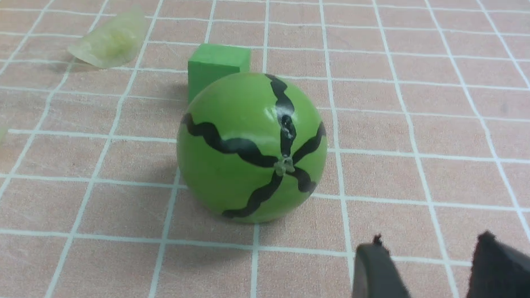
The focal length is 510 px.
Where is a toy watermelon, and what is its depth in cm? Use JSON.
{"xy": [250, 140], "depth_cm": 22.3}
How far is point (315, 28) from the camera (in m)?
0.42
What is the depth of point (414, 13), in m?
0.44
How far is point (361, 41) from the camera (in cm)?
40.6
